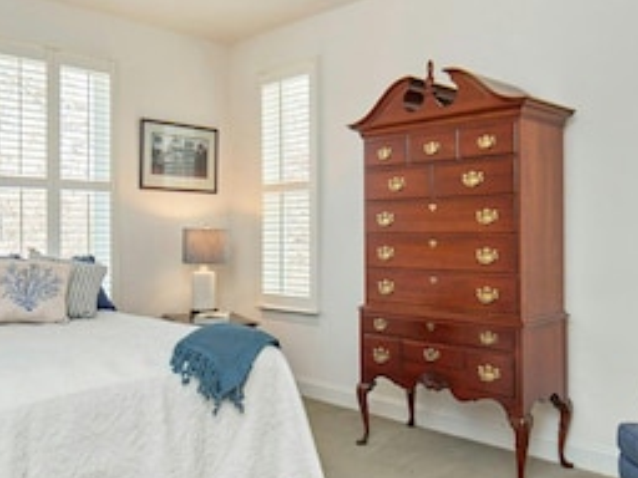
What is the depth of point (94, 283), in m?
4.121
